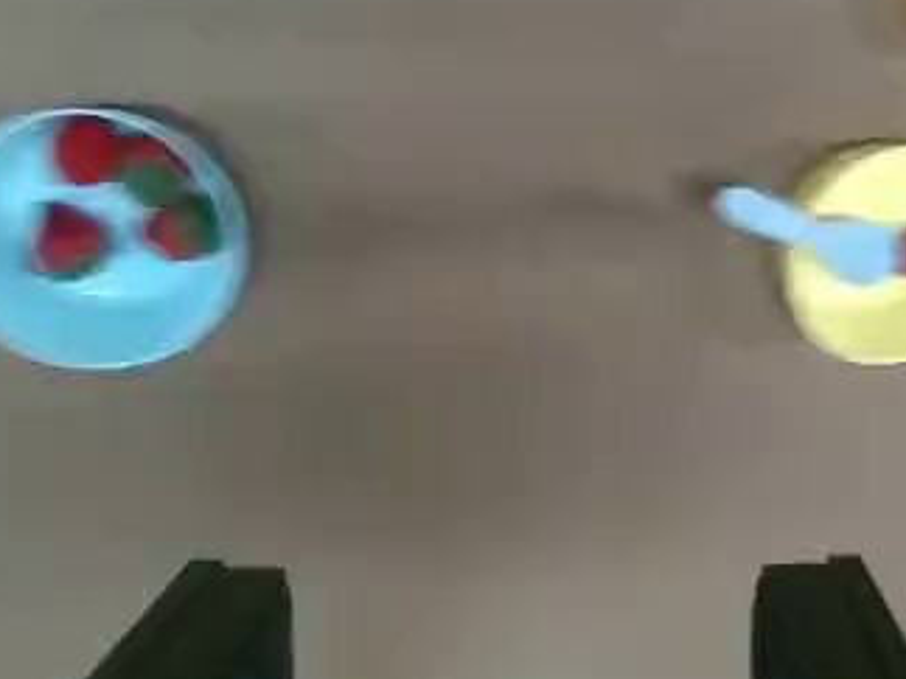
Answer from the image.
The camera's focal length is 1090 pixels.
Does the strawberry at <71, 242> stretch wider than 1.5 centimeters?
yes

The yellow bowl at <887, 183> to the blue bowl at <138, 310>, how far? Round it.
37 centimeters

